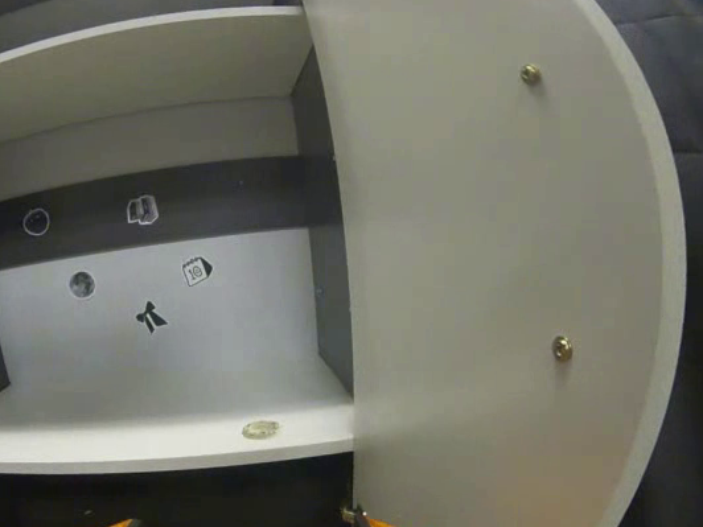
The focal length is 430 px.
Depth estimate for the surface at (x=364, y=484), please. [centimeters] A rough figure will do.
Roughly 31 cm
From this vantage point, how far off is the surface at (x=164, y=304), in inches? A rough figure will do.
Roughly 21 in
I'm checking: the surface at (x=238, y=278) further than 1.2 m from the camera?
No
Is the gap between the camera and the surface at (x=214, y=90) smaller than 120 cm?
Yes
